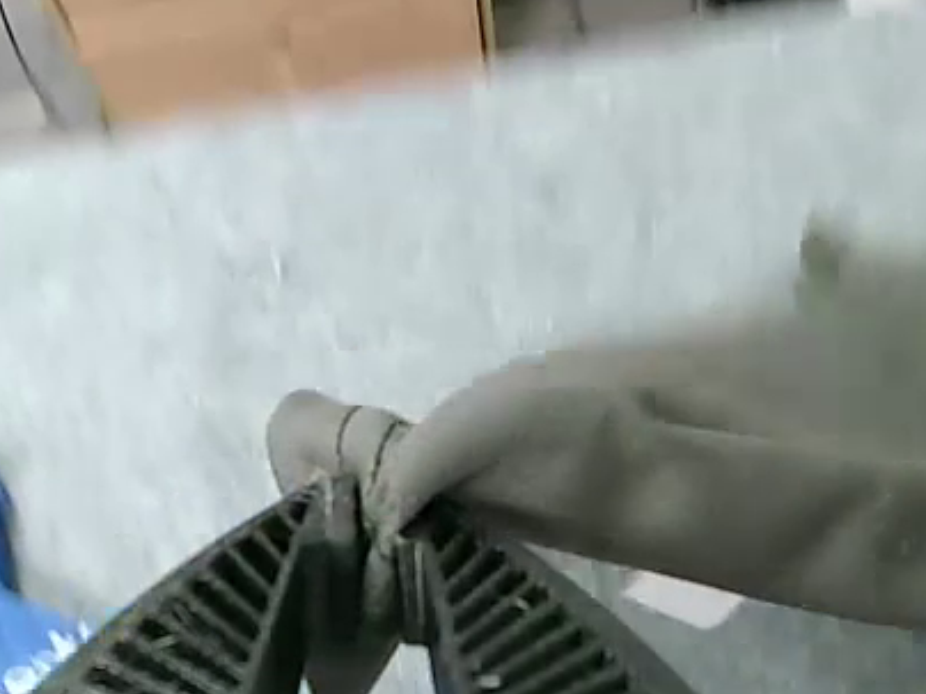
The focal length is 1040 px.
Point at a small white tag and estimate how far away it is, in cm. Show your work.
Position in the image: (681, 601)
Edges: (624, 586), (728, 614)
Size in the image = √((728 − 624)² + (614 − 586)²) = 108 px
Physical size ≈ 3.8 cm
Depth = focal length × physical size / size in the image = 1040 × 3.8 / 108 = 36.6 cm
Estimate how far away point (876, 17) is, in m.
0.502
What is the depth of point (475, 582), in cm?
11.3
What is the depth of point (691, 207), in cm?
46.9
